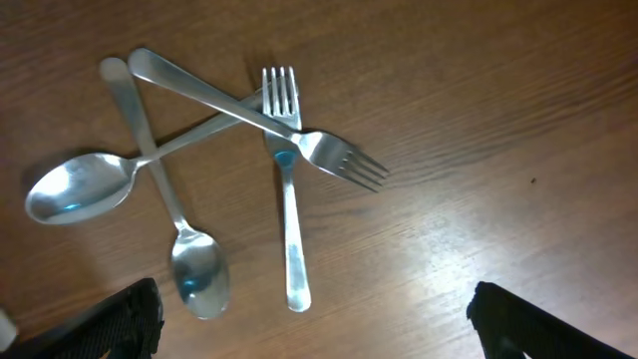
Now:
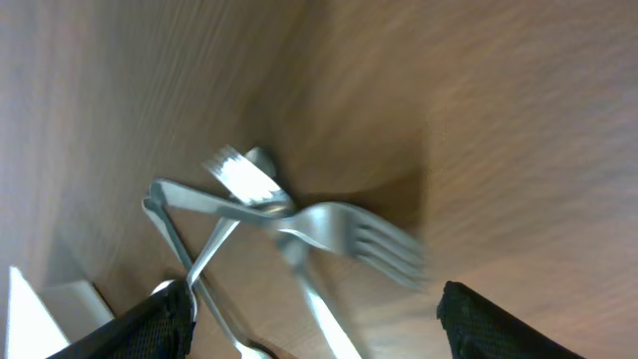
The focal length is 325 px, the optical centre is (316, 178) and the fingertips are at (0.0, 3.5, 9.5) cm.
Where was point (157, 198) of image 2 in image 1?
[134, 69]
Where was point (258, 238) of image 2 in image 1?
[252, 141]
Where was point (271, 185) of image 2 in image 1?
[295, 105]
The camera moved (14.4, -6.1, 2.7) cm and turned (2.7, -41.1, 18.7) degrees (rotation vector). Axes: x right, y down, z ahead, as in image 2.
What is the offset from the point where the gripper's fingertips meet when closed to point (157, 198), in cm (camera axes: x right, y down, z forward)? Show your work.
Same point in image 1: (134, 69)
Lens distortion: small
With the camera's turn undone = (134, 69) rotated by (-2.7, 41.1, -18.7) degrees = (362, 118)
Disparity in x = 362 - 157 = 205 px
Pixels from centre = 362 - 316 = 46 px
Depth = (focal length × move right - pixels from centre × move ahead) / disparity = (325 × 14.4 - 46 × 2.7) / 205 = (4680 - 124.2) / 205 = 4555.8 / 205 = 22.2 cm
Right of the camera = (x - centre x) × depth / focal length = (157 - 316) × 22.2 / 325 = -10.9 cm
Down from the camera = (y - centre y) × depth / focal length = (198 - 178) × 22.2 / 325 = 1.4 cm
From the fingertips = (right, down, depth) - fingertips = (-10.9, 1.4, 22.2) - (0.0, 3.5, 9.5) = (-10.9, -2.1, 12.7) cm
If I closed now, would that point be between the fingertips? no
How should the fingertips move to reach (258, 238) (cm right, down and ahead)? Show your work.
Same point in image 1: (252, 141)
Lens distortion: small
With the camera's turn undone = (252, 141) rotated by (-2.7, 41.1, -18.7) degrees = (490, 136)
Disparity in x = 490 - 258 = 232 px
Pixels from centre = 490 - 316 = 174 px
Depth = (focal length × move right - pixels from centre × move ahead) / disparity = (325 × 14.4 - 174 × 2.7) / 232 = (4680 - 469.8) / 232 = 4210.2 / 232 = 18.1 cm
Right of the camera = (x - centre x) × depth / focal length = (258 - 316) × 18.1 / 325 = -3.2 cm
Down from the camera = (y - centre y) × depth / focal length = (238 - 178) × 18.1 / 325 = 3.3 cm
From the fingertips = (right, down, depth) - fingertips = (-3.2, 3.3, 18.1) - (0.0, 3.5, 9.5) = (-3.2, -0.2, 8.6) cm
If I closed now, would that point be between the fingertips? no
